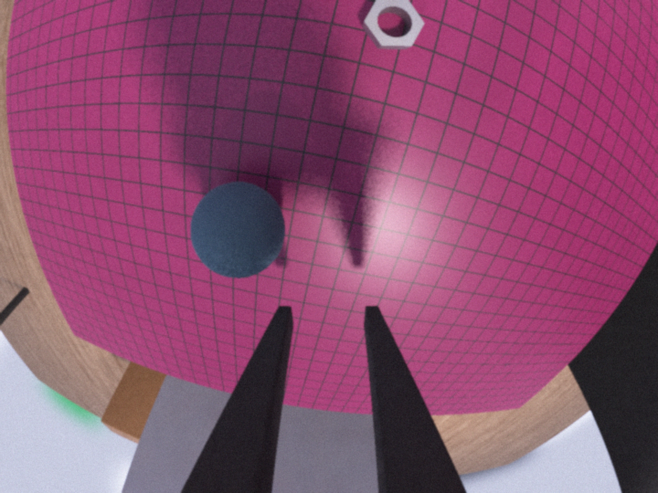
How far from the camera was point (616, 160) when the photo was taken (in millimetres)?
100

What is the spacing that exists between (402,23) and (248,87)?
0.222 feet

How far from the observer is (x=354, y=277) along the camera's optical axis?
0.487 ft

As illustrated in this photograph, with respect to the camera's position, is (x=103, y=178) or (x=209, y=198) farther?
(x=103, y=178)

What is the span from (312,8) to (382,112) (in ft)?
0.172

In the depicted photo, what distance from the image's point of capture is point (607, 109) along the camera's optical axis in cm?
8.6

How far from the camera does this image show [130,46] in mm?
84

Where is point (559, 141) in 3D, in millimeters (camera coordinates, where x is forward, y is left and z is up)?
(101, -116, 53)

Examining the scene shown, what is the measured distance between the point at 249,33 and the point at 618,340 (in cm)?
55.1

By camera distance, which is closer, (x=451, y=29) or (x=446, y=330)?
(x=451, y=29)

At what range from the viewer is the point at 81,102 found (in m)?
0.096

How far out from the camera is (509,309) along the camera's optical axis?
160 mm

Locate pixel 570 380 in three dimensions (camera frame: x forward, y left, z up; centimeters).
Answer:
(166.3, -217.3, -120.4)

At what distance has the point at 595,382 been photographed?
10.50 inches

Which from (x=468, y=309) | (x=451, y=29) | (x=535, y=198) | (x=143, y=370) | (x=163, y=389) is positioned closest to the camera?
(x=451, y=29)

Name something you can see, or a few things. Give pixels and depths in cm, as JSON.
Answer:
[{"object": "ball", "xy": [238, 229], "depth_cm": 9.4}, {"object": "nut", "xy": [398, 10], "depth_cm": 7.6}]

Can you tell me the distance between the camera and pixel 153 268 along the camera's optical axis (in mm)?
152

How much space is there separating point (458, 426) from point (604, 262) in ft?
8.434
